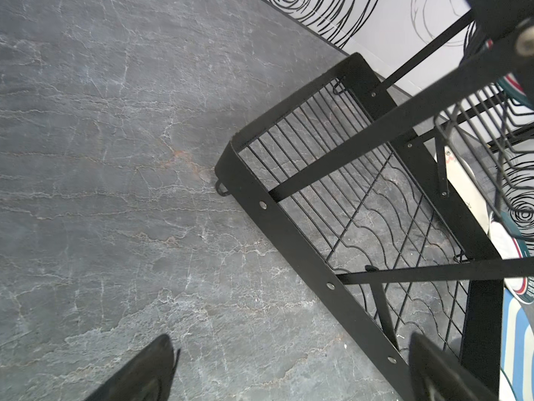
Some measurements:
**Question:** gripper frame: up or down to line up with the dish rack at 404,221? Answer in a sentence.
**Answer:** For pointing at the dish rack at 404,221, the required vertical shift in the gripper's own frame is down.

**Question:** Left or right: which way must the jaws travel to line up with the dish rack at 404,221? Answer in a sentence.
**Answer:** To center on the dish rack at 404,221, the arm must translate right.

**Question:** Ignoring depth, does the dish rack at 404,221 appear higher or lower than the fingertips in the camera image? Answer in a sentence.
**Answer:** The dish rack at 404,221 is higher in the camera image.

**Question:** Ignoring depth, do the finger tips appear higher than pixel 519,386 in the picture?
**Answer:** Yes.

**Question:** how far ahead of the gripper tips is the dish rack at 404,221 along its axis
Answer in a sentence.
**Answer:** Measured along the approach axis, the fingertips are short of the dish rack at 404,221 by 26.7 cm.

